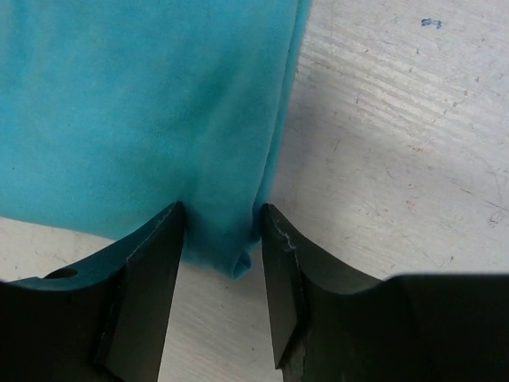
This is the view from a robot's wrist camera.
What's the distance from the claw tips to the teal cloth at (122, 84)?

The teal cloth lies roughly 2.6 inches from the fingertips.

